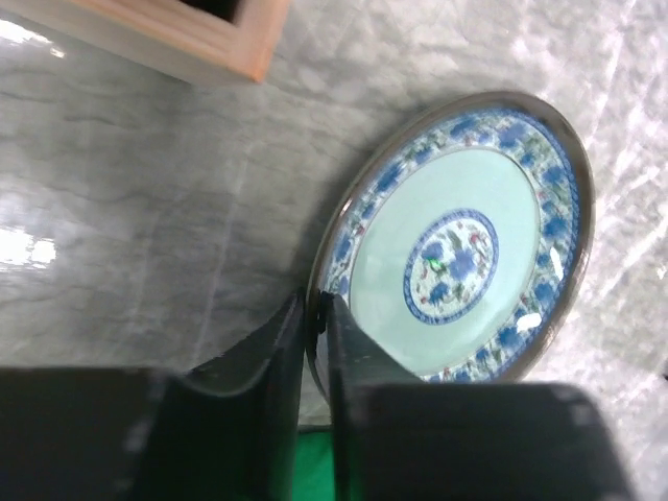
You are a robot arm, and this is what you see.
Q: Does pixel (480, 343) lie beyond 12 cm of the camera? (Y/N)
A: Y
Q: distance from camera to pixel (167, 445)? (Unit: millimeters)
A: 36 mm
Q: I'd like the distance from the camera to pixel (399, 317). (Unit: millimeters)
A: 179 mm
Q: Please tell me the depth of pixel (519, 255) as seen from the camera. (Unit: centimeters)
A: 20.1 cm
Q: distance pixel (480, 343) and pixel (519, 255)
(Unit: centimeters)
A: 4.9 cm
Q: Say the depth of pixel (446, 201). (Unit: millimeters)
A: 168 mm
